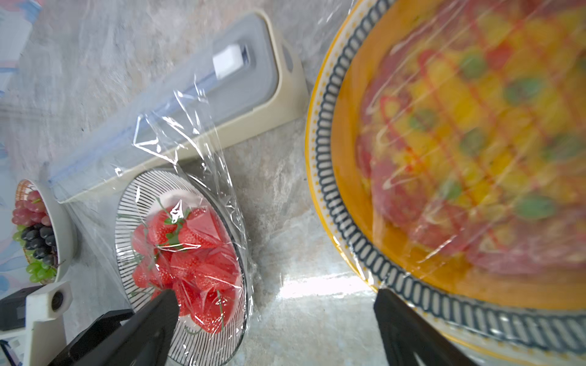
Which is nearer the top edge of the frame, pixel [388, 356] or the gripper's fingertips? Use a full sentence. The gripper's fingertips are nearer the top of the frame than pixel [388, 356].
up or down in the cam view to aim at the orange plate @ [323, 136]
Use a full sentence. For the jaws to point directly at the orange plate @ [323, 136], the camera frame direction is up.
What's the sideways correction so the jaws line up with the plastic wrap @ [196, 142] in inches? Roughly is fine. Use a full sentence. Measured sideways from the fingers, the position of the plastic wrap @ [196, 142] is 3 inches to the left.
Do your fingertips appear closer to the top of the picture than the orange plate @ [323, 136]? No.
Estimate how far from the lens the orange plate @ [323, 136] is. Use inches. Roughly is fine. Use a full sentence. From the lens, the orange plate @ [323, 136] is about 4 inches away.
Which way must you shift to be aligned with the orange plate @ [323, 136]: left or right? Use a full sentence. To center on the orange plate @ [323, 136], the arm must translate right.
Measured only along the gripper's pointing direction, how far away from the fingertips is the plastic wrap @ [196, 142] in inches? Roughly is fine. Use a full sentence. Only counting the approach direction, the plastic wrap @ [196, 142] is forward of the fingertip plane by 4 inches.
